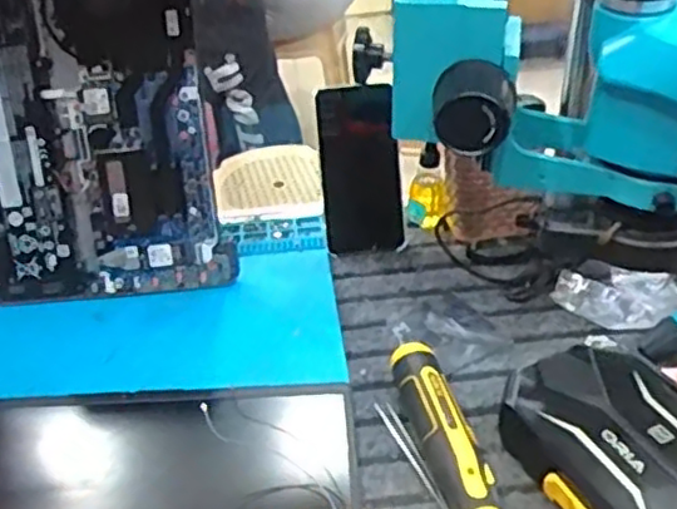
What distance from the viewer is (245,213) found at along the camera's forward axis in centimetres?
85.7

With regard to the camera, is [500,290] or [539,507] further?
[500,290]

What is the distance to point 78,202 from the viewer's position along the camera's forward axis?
709 mm

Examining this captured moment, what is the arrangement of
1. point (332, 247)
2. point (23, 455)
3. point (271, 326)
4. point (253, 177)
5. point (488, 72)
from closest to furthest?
1. point (488, 72)
2. point (23, 455)
3. point (271, 326)
4. point (332, 247)
5. point (253, 177)

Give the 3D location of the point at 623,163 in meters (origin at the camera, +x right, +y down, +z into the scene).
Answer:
(0.189, -0.061, 0.541)

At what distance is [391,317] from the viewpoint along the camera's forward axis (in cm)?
71.1

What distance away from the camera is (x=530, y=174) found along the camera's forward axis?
56.1 centimetres

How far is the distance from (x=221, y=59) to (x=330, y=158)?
1024 millimetres

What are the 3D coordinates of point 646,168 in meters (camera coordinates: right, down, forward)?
(0.202, -0.057, 0.537)

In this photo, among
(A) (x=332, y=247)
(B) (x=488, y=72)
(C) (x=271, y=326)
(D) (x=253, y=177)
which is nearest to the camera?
(B) (x=488, y=72)

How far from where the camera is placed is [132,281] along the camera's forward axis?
2.430 ft

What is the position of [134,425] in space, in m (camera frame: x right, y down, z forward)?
(-0.161, 0.135, 0.627)

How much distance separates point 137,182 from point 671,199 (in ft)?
1.437

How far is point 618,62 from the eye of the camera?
0.502 meters

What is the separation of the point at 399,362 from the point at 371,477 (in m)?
0.089

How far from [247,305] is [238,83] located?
113.7 centimetres

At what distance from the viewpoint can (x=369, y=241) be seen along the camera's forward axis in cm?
78.8

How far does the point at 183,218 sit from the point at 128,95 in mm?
124

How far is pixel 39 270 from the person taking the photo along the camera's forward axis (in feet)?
2.387

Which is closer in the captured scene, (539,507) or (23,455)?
(539,507)

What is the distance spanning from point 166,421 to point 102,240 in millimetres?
192

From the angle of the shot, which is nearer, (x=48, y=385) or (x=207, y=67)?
(x=48, y=385)

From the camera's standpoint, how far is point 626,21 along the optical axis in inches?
19.56
